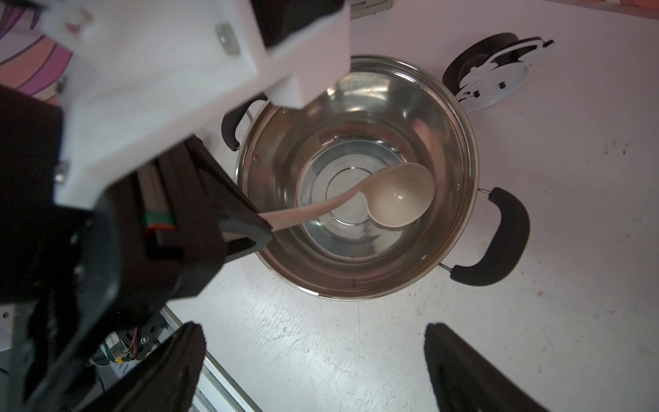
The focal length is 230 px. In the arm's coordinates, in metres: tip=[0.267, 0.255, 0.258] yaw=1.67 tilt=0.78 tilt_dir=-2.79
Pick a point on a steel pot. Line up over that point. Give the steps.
Steel pot: at (388, 117)
Where the gripper would land: (352, 304)
Gap right in the image: about 0.050 m
Gap up in the image: about 0.219 m
Image right, in the arm's axes = (cos(yaw), sin(yaw)) = (cos(1.67), sin(1.67)) = (-0.099, 0.995)
Image up, in the arm's axes = (-sin(yaw), cos(yaw)) = (-0.995, -0.099)
Move = gap right * image right + gap up * image up = 0.050 * (-0.099, 0.995) + 0.219 * (-0.995, -0.099) = (-0.223, 0.028) m
Goal = tip + move = (0.267, 0.255) + (-0.223, 0.028) = (0.044, 0.283) m
Distance to move = sqrt((-0.223)^2 + 0.028^2) = 0.225 m
Lined up before moving (within 0.02 m)? 0.225 >= 0.02, so no
